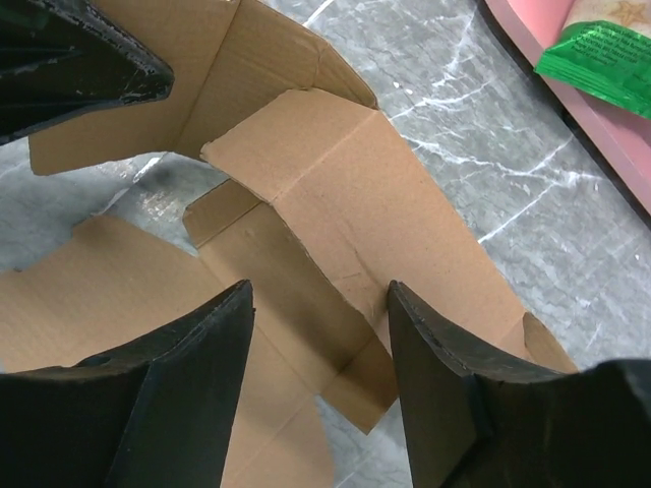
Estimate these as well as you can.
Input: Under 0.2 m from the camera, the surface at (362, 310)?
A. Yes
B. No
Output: A
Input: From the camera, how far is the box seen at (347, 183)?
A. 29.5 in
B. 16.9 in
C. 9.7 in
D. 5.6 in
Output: D
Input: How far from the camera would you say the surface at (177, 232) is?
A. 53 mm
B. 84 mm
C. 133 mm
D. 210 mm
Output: D
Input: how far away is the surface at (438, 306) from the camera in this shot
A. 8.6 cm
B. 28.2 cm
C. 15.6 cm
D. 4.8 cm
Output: C
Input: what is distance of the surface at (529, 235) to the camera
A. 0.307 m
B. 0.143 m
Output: A
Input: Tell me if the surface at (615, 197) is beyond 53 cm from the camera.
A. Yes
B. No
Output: B
